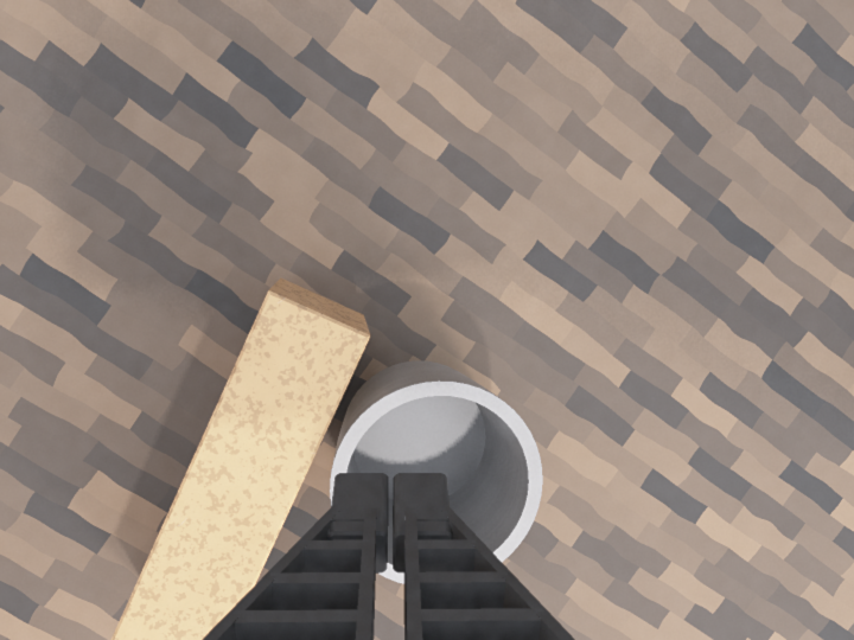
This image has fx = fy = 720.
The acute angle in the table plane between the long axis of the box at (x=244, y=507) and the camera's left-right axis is 65 degrees.
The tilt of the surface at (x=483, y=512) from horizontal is 86 degrees.
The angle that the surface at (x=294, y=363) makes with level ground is 0 degrees.
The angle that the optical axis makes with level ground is 79 degrees.
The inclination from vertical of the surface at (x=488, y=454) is 7 degrees.
